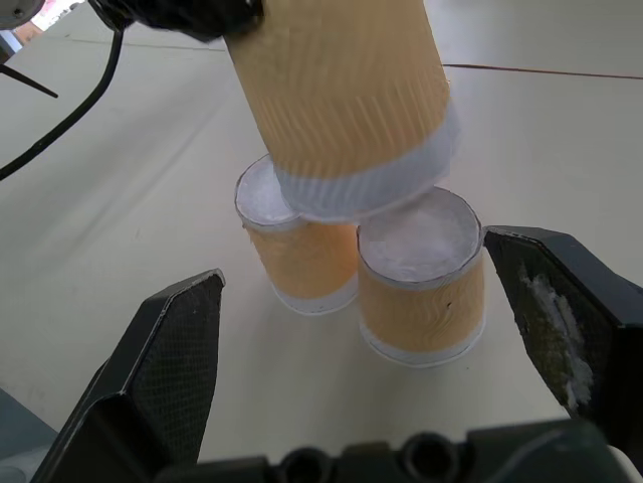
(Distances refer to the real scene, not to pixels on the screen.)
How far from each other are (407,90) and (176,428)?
0.097 meters

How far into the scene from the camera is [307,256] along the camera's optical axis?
19.1cm

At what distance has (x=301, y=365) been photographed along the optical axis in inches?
8.54

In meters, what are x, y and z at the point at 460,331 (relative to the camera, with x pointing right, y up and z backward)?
(0.065, -0.041, -0.179)

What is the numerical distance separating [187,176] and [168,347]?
0.940 feet

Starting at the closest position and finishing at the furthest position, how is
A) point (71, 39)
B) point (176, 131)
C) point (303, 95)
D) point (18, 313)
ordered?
1. point (303, 95)
2. point (18, 313)
3. point (176, 131)
4. point (71, 39)

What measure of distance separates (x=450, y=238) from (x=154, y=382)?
0.118 metres

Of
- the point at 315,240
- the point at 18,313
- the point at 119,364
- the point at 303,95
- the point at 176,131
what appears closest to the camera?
the point at 119,364

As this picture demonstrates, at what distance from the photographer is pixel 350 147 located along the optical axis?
0.114 m

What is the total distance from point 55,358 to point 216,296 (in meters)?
0.221

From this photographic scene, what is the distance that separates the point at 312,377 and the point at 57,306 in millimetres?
194

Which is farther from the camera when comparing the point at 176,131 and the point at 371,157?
the point at 176,131

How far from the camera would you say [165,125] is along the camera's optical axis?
0.382m

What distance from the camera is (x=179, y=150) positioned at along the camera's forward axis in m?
0.357

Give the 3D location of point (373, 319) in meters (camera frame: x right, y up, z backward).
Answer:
(0.027, -0.037, -0.187)

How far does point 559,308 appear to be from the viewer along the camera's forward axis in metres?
0.070

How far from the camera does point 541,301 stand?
76mm

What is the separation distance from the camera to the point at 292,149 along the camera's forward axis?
0.121 meters

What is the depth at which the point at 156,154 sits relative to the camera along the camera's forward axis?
359mm

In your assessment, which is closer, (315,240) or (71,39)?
(315,240)

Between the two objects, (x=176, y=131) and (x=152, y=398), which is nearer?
(x=152, y=398)

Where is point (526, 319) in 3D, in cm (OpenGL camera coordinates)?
(4.4, -1.6, -8.2)
